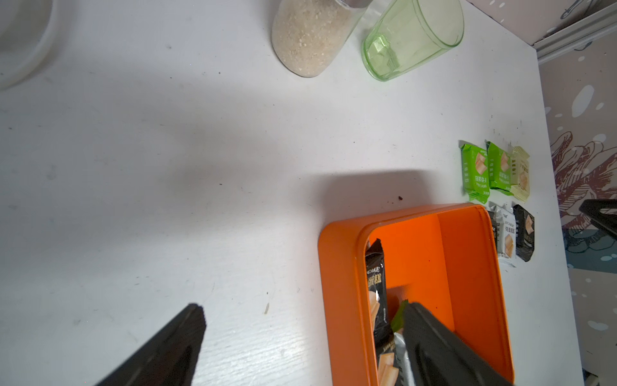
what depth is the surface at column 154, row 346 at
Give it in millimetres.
69 mm
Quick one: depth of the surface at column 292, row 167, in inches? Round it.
8 in
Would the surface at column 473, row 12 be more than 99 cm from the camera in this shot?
No
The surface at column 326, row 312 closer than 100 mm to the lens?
No
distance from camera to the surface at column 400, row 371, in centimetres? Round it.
19 cm
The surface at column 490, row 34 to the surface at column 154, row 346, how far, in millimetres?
632 mm
